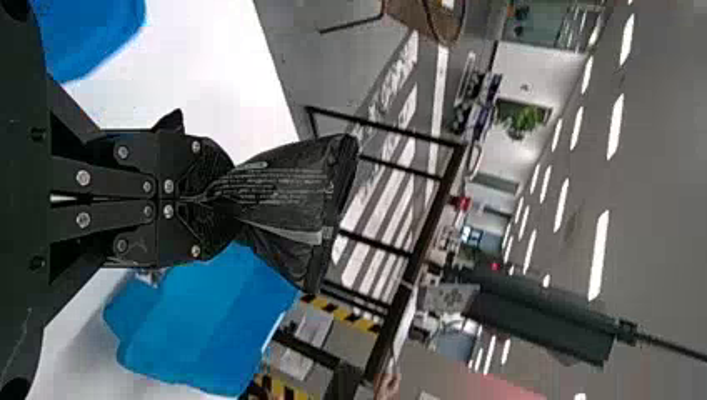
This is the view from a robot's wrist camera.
How far off is pixel (462, 90) from pixel (474, 115)? (Unit: m) 0.63
Pixel (509, 25) vs pixel (474, 115), which is nearer the lens? pixel (474, 115)
Depth of pixel (462, 90) from the viewer? (Unit: m) 7.94
what depth is pixel (115, 290) at
(Unit: m) 0.41
How far is pixel (484, 79) from me, looking through this camera? (Unit: m) 8.43
Is pixel (416, 217) or is pixel (506, 44) the farther one from the camera? pixel (506, 44)
how far is pixel (506, 44) from pixel (416, 217) in real life
(Unit: m) 6.21
